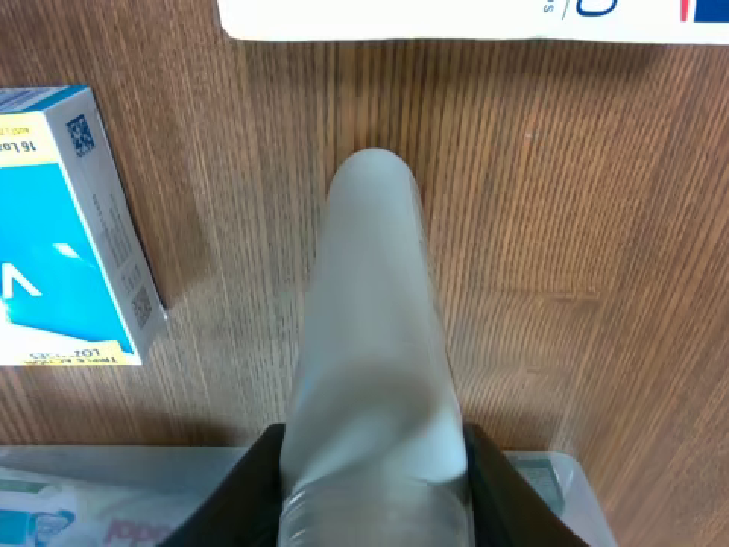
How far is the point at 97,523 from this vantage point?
0.714 feet

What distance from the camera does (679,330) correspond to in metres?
0.186

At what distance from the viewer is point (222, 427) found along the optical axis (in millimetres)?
218

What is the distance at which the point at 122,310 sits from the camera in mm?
149

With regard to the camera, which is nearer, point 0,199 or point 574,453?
point 0,199

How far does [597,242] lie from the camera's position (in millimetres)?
165

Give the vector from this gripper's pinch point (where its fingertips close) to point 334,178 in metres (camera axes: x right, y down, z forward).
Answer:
(-0.011, -0.062, 0.053)

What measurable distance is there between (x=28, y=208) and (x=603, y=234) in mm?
170

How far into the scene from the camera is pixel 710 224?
0.161m

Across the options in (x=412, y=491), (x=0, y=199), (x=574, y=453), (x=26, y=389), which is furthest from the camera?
(x=574, y=453)

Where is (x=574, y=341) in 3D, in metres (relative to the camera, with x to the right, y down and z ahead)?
(0.082, 0.026, 0.189)

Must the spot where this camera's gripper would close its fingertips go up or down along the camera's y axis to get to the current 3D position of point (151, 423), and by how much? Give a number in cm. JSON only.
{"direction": "down", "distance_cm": 3.1}

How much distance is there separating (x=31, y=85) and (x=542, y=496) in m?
0.231

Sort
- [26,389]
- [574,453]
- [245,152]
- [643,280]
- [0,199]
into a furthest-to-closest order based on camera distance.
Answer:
1. [574,453]
2. [26,389]
3. [643,280]
4. [245,152]
5. [0,199]

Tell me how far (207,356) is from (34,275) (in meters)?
0.072

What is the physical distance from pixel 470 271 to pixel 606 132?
6.1 centimetres

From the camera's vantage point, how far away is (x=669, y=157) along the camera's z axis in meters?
0.148

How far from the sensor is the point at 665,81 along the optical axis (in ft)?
0.446

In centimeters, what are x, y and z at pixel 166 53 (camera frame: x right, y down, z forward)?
(-5.3, -5.9, 13.3)

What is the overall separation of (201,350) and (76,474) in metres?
0.100

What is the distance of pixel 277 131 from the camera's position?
0.475 feet

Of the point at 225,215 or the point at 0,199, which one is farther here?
the point at 225,215

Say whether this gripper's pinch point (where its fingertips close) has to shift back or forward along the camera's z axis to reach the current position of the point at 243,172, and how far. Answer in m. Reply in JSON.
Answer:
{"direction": "forward", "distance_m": 0.057}

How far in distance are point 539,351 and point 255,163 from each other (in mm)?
128

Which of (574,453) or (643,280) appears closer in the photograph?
(643,280)

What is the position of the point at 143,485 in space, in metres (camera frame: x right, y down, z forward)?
(-0.104, 0.100, 0.234)

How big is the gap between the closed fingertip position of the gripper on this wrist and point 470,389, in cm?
11.8
